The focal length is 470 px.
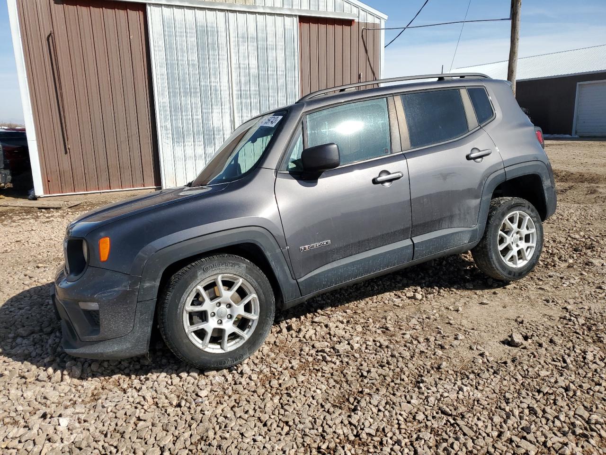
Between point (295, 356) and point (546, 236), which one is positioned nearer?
point (295, 356)

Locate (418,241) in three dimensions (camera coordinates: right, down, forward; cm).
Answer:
(95, 11, 382)

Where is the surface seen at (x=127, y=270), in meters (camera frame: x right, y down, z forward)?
(-1.10, 0.27, 2.92)

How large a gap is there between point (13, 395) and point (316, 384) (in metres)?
1.98

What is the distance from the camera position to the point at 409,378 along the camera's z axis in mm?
2986

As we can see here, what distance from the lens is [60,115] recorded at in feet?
31.7

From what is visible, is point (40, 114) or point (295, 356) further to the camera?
point (40, 114)

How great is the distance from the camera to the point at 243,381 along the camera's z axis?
310cm

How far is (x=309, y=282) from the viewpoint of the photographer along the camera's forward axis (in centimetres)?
343

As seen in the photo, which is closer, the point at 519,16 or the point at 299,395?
the point at 299,395

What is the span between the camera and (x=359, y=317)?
3895 millimetres

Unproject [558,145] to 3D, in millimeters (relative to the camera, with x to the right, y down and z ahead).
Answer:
(10851, -3463, 19844)

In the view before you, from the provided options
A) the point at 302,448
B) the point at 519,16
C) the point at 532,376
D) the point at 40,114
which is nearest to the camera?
the point at 302,448

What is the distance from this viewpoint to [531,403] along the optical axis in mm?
2650

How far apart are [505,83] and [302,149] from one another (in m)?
2.25

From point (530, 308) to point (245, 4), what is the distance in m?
9.46

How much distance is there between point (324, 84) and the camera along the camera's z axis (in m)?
11.9

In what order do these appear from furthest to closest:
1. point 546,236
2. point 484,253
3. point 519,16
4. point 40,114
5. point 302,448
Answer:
point 519,16 → point 40,114 → point 546,236 → point 484,253 → point 302,448

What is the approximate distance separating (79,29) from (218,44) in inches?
112

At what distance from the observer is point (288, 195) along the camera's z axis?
131 inches

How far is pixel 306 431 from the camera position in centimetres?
258

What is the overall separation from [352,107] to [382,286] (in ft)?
5.80

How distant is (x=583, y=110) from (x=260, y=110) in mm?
21811
